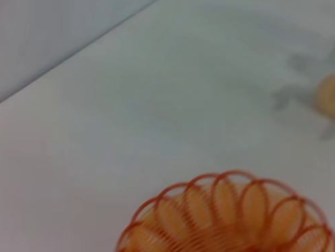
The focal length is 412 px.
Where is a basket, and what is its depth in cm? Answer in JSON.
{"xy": [230, 218], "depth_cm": 38.8}
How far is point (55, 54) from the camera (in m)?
0.577
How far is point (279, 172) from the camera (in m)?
0.464
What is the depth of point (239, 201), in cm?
39.6
